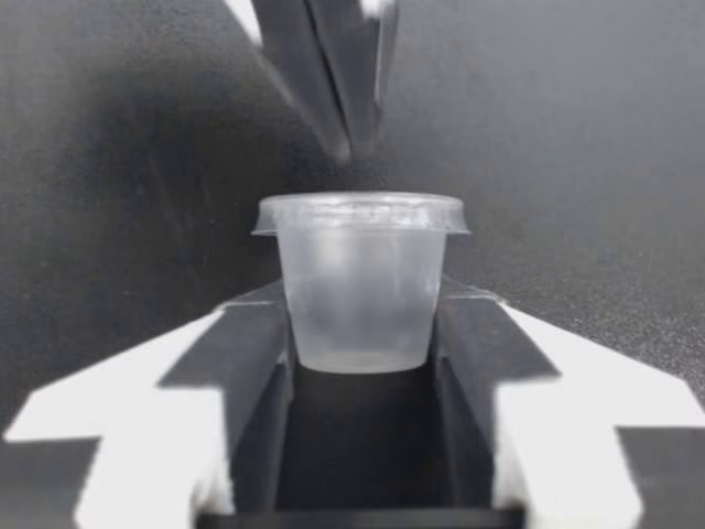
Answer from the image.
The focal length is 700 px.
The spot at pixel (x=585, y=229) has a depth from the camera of 168 millimetres.
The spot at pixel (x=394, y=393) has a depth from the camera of 149 millimetres.
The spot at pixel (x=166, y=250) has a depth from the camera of 155 millimetres.
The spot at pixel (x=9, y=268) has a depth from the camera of 151 millimetres.
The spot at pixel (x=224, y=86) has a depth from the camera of 171 millimetres.
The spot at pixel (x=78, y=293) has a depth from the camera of 150 millimetres.
